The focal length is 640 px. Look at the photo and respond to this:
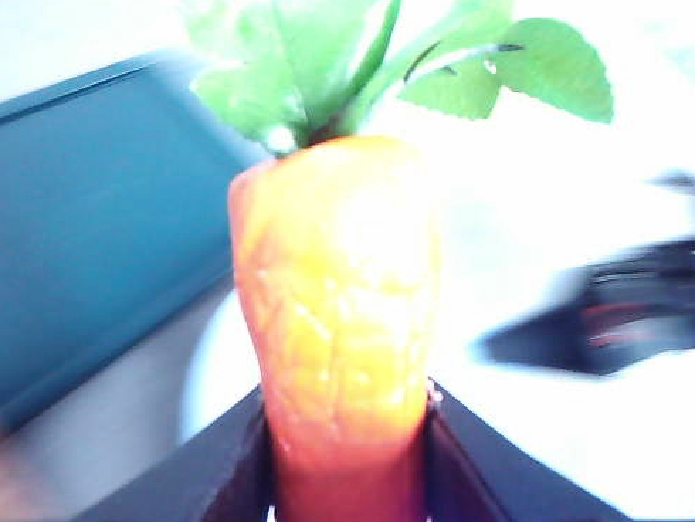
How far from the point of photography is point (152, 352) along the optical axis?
0.348 metres

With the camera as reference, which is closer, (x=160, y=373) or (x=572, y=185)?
(x=160, y=373)

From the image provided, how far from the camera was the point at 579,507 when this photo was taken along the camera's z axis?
0.266 feet

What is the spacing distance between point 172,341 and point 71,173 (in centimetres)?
11.6

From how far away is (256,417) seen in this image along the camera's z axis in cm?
11.4

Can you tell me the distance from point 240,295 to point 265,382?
1.5 cm

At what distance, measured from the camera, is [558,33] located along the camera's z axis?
0.434 ft

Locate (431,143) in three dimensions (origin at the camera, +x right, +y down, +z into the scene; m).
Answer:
(0.072, -0.100, 0.553)

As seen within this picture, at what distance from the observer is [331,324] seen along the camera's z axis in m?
0.097

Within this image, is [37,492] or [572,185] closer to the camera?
[37,492]

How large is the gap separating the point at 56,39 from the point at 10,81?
0.166 feet

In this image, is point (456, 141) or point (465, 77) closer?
point (465, 77)

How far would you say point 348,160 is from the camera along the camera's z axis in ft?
0.326

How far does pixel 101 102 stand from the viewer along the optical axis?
16.28 inches

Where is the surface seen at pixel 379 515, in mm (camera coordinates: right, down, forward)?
(5, 43, 110)

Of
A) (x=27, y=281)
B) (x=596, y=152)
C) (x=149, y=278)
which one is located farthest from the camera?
(x=596, y=152)

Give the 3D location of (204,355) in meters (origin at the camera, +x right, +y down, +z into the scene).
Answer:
(-0.080, 0.053, 0.360)

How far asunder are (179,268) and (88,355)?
7.4 centimetres

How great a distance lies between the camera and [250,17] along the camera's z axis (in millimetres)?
111

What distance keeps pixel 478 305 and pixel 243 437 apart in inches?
15.04

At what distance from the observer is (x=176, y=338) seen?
358 mm

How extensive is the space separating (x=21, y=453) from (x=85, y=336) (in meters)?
0.064

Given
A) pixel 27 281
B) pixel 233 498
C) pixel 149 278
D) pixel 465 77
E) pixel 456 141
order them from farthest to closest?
pixel 456 141 → pixel 149 278 → pixel 27 281 → pixel 465 77 → pixel 233 498
